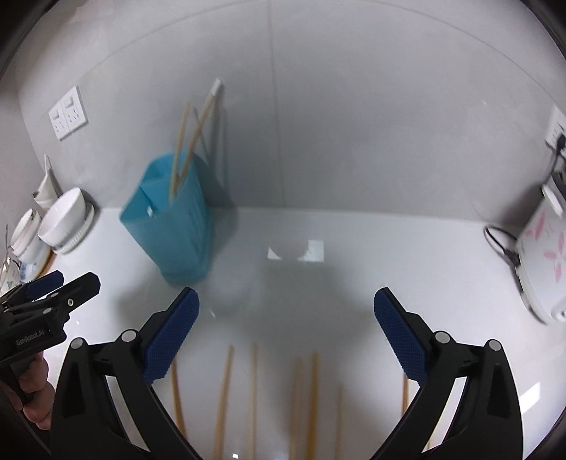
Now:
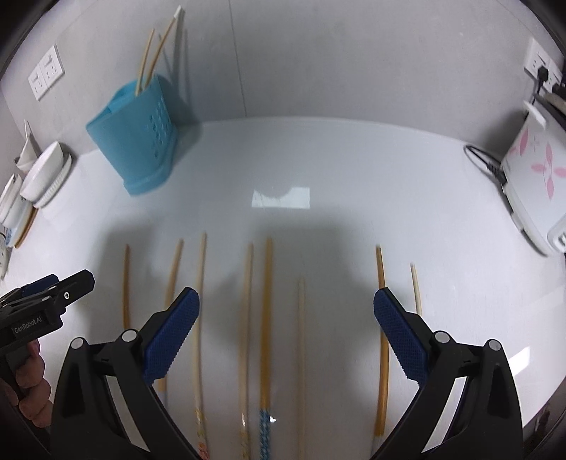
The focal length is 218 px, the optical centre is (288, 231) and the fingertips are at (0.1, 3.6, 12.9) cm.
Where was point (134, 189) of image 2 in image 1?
[172, 281]
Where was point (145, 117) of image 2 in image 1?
[186, 215]
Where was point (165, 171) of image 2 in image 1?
[204, 267]
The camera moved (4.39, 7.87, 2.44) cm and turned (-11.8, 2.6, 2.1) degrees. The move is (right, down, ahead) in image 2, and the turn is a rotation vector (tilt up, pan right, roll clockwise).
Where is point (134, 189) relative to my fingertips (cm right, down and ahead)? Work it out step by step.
In image 1: (172, 281)
Lens distortion: too large to triangulate
Depth by eye ~ 24.9 cm
Right of the camera ~ -21.9 cm
Down from the camera ~ -5.9 cm
Offset = (right, down, depth) - fingertips = (-21.9, -5.9, 24.9) - (0.1, 3.6, 12.9) = (-22.0, -9.5, 12.0) cm
Between the fingers? no
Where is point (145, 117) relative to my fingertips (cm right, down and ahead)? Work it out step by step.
In image 1: (186, 215)
Lens distortion: too large to triangulate
Depth by eye ~ 20.3 cm
Right of the camera ~ -18.1 cm
Down from the camera ~ -14.4 cm
Offset = (right, down, depth) - fingertips = (-18.1, -14.4, 20.3) - (0.1, 3.6, 12.9) = (-18.2, -18.0, 7.4) cm
Between the fingers? no
